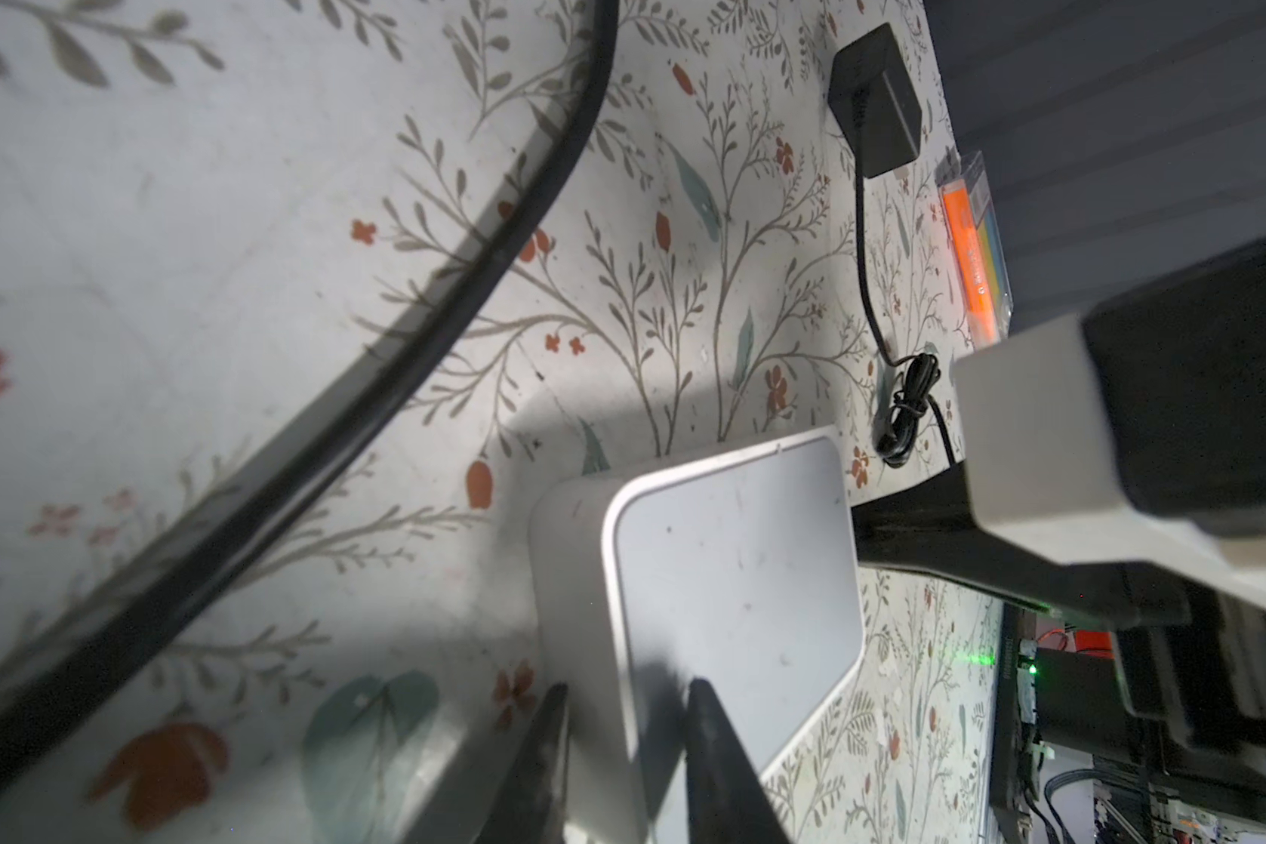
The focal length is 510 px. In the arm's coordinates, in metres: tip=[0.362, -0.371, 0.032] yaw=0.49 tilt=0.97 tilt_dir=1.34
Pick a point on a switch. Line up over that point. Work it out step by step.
Switch: at (734, 578)
Where the gripper would land: (623, 714)
Error right in the image: about 0.027 m
Error up in the image: about 0.021 m
Image right, in the arm's axes = (cos(yaw), sin(yaw)) = (cos(0.49), sin(0.49)) = (0.882, 0.471)
Image up, in the arm's axes = (-sin(yaw), cos(yaw)) = (-0.471, 0.882)
Move = error right * image right + error up * image up = 0.027 * (0.882, 0.471) + 0.021 * (-0.471, 0.882) = (0.014, 0.031) m
Target = tip + move = (0.362, -0.371) + (0.014, 0.031) = (0.376, -0.340) m
Length of the move = sqrt(0.014^2 + 0.031^2) = 0.034 m
Lined up to begin with (within 0.02 m)? 0.034 >= 0.02, so no
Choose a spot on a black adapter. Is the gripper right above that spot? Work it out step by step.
Black adapter: at (878, 102)
Where the gripper would land: (623, 714)
Error right in the image: about 0.151 m
Error up in the image: about 0.209 m
Image right, in the arm's axes = (cos(yaw), sin(yaw)) = (cos(0.49), sin(0.49)) = (0.882, 0.471)
Image up, in the arm's axes = (-sin(yaw), cos(yaw)) = (-0.471, 0.882)
Move = error right * image right + error up * image up = 0.151 * (0.882, 0.471) + 0.209 * (-0.471, 0.882) = (0.035, 0.255) m
Target = tip + move = (0.362, -0.371) + (0.035, 0.255) = (0.397, -0.116) m
Length of the move = sqrt(0.035^2 + 0.255^2) = 0.257 m
Lined up (within 0.02 m)? 0.257 >= 0.02, so no
